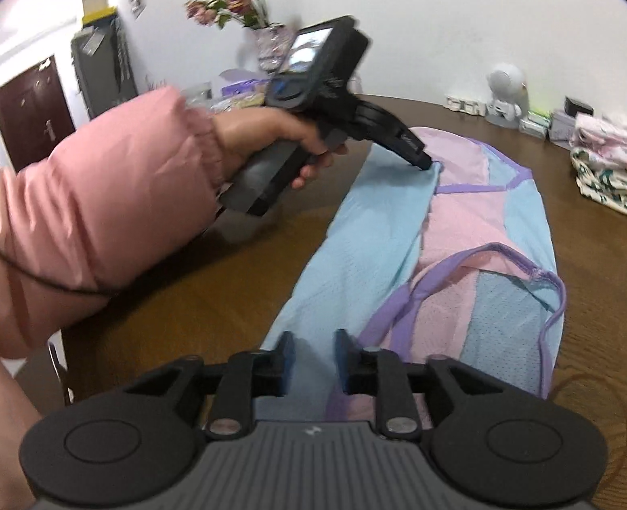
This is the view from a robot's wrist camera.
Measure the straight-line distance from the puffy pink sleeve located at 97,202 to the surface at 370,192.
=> 22.9 centimetres
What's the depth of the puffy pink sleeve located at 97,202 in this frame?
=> 17.2 centimetres
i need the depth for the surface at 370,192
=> 27.1 centimetres
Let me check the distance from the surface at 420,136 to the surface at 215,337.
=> 39.5 centimetres
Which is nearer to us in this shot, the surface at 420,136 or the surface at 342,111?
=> the surface at 342,111
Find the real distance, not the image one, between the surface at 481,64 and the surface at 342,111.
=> 53.1 centimetres
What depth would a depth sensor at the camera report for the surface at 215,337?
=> 18.6 centimetres
